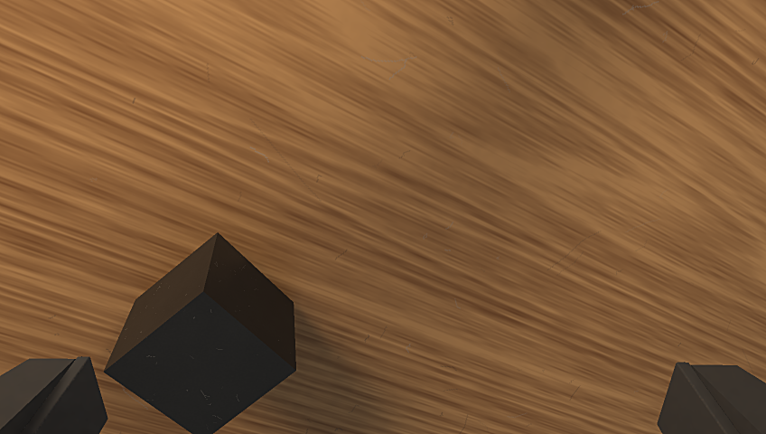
Question: Give me the side offset to pixel (49, 316), measured from the fingertips.
Answer: 5.9 inches left

Question: Sideways distance, fingertips to the block?
Answer: 2.6 inches left

Question: How much more must the gripper move forward for its fingers to be level with pixel (49, 316)?
Answer: 5.3 inches

